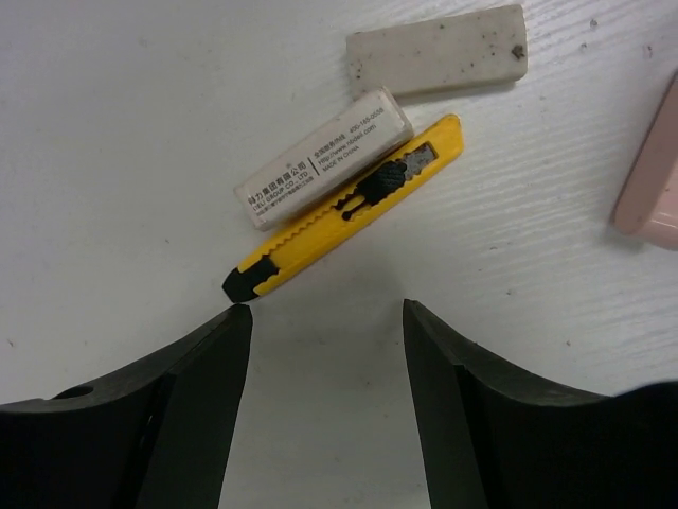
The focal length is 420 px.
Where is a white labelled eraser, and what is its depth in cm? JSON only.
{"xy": [323, 159], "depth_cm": 12.0}
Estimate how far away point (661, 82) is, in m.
0.13
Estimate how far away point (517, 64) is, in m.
0.12
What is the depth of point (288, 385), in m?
0.17
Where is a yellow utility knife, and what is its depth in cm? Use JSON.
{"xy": [350, 207], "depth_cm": 14.7}
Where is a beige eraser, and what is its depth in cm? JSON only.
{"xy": [436, 50], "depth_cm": 12.6}
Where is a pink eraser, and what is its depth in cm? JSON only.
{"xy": [653, 176], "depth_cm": 12.1}
